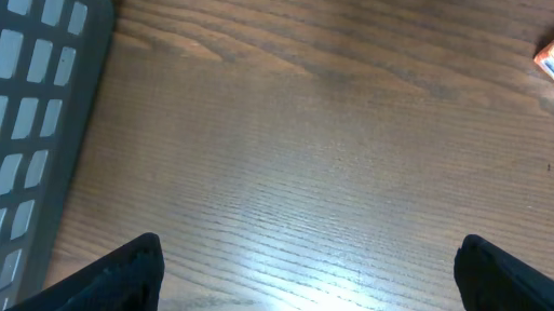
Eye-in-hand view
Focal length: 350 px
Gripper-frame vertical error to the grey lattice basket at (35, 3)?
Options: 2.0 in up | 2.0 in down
2.0 in up
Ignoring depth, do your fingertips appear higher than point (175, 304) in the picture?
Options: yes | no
yes
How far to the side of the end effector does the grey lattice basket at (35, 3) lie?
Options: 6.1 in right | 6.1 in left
6.1 in left
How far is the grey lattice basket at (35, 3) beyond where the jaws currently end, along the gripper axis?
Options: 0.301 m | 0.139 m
0.139 m
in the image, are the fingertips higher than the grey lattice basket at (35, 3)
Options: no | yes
no
